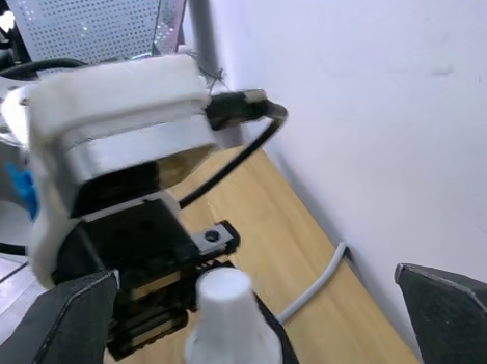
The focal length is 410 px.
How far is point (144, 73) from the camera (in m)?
0.103
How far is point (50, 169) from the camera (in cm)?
11.4
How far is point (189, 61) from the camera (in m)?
0.108
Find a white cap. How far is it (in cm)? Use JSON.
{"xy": [235, 350], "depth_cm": 9.9}
